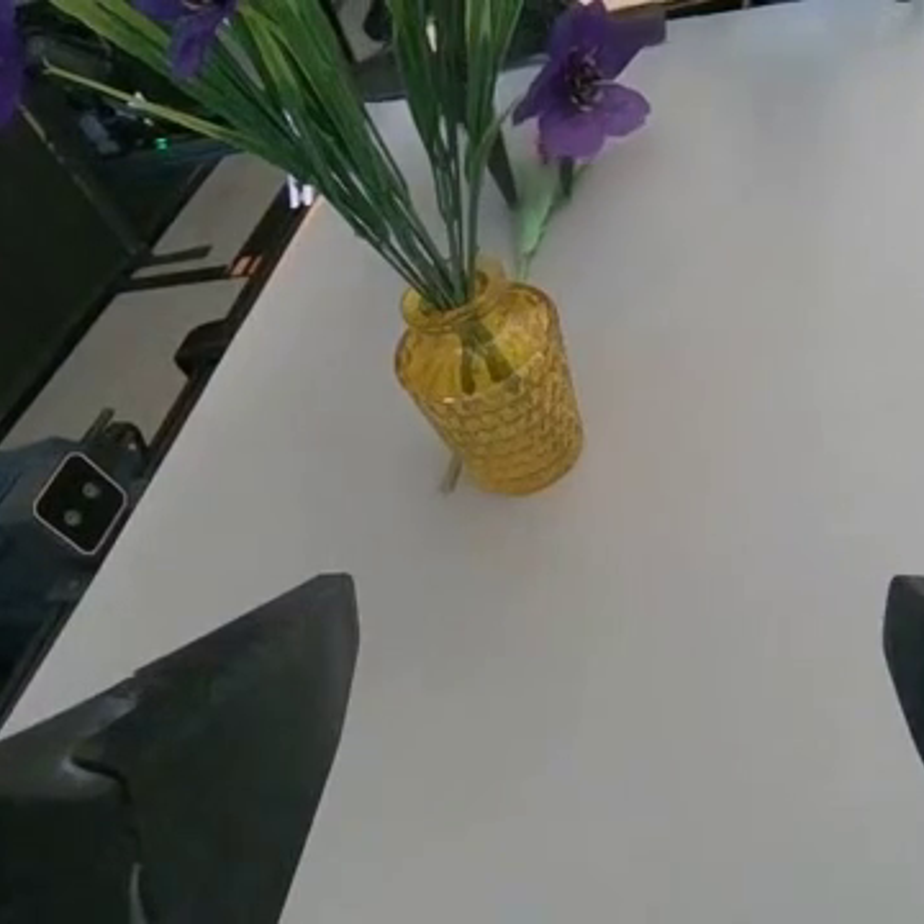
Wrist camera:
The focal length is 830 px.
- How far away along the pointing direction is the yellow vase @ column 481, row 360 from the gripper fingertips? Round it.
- 24 cm along the approach axis.
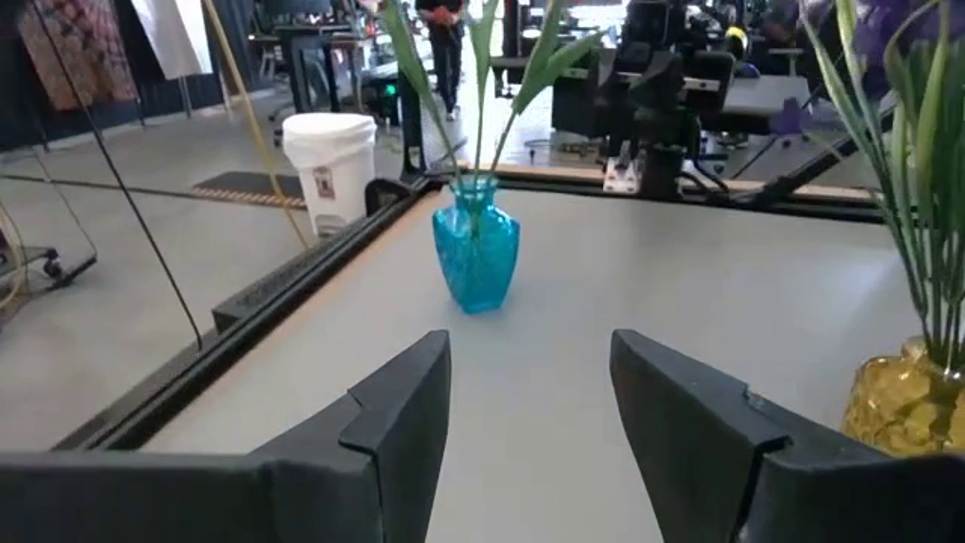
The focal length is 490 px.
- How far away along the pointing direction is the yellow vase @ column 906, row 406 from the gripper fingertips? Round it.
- 13 cm along the approach axis.
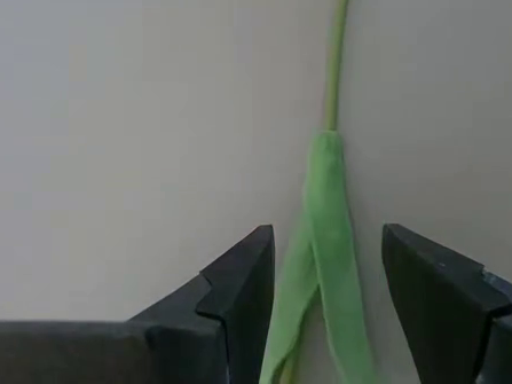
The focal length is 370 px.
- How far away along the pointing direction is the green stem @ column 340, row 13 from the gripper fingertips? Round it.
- 6 cm along the approach axis.
